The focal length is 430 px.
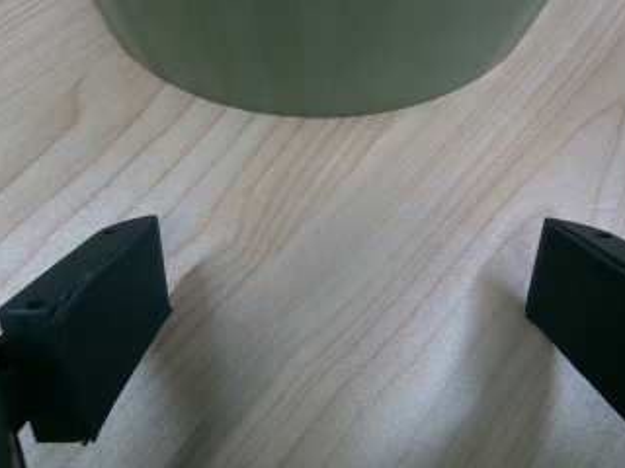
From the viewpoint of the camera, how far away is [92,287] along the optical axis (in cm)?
6.6

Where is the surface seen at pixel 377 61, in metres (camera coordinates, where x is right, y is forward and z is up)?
(0.016, 0.105, 0.043)

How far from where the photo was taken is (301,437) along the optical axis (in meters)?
0.09

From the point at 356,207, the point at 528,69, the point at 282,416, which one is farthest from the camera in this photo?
the point at 528,69

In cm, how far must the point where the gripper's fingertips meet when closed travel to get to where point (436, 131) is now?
4.5

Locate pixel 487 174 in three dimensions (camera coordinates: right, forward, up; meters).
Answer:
(0.047, 0.114, 0.016)

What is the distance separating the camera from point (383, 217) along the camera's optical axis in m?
0.11

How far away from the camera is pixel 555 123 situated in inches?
4.77

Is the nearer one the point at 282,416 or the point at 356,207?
the point at 282,416

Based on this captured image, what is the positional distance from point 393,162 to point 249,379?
6.7 cm

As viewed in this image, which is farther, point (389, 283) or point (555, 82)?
point (555, 82)

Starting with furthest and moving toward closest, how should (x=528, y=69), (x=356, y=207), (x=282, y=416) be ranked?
1. (x=528, y=69)
2. (x=356, y=207)
3. (x=282, y=416)

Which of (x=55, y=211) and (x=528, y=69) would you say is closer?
(x=55, y=211)

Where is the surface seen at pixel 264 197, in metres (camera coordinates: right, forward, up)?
(-0.013, 0.111, 0.009)

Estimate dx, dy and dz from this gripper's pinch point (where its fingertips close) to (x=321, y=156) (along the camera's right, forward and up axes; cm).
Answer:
(-0.7, 0.3, 2.9)

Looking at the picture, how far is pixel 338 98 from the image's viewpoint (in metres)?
0.12

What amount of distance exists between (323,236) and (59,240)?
0.07 m

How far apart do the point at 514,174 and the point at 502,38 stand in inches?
1.50

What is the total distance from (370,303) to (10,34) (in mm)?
145

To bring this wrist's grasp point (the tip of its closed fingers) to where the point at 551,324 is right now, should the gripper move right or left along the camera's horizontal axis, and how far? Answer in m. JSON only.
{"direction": "right", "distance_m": 0.039}

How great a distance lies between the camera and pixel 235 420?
0.09 m

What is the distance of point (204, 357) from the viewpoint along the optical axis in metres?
0.09

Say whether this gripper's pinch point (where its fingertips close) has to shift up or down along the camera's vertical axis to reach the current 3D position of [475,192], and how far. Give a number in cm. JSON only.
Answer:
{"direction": "up", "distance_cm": 1.9}

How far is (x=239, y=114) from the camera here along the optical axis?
0.12m

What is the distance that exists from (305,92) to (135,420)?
0.09 m

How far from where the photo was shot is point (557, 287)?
82 millimetres

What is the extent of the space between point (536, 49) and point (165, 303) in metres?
0.13
